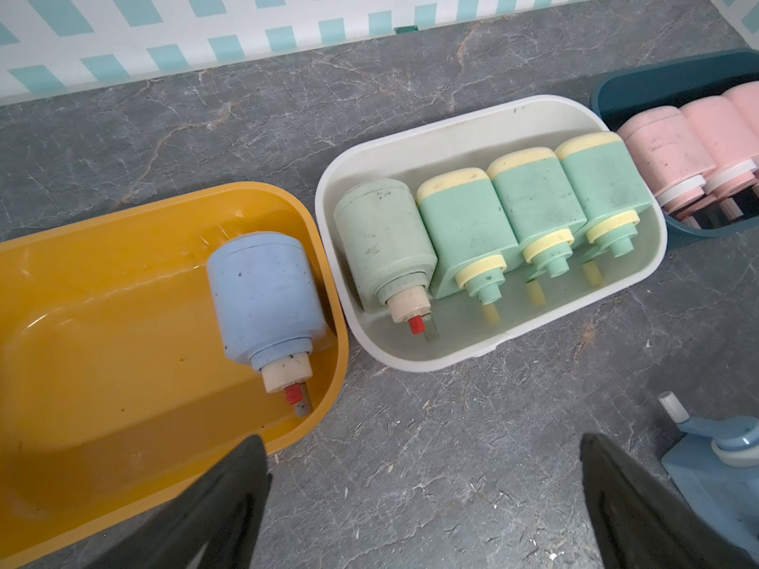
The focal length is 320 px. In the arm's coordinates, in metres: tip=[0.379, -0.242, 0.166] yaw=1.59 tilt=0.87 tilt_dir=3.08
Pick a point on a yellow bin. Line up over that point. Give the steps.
Yellow bin: at (107, 398)
Going straight down, the gripper lands at: (400, 432)
Offset right in the image ~ -0.208 m
Offset up in the image ~ 0.023 m
Image right, in the arm's axes = (cos(yaw), sin(yaw)) = (cos(1.59), sin(1.59)) = (-0.019, 1.000)
Image up, in the arm's axes = (-sin(yaw), cos(yaw)) = (-1.000, -0.019)
Move = offset right * image right + offset up * image up = -0.208 * (-0.019, 1.000) + 0.023 * (-1.000, -0.019) = (-0.019, -0.208) m
Target = tip + move = (0.379, -0.242) + (-0.019, -0.208) = (0.360, -0.450) m
Distance to move = sqrt((-0.019)**2 + (-0.208)**2) = 0.209 m
Lined up to begin with (within 0.02 m)? 0.209 >= 0.02, so no
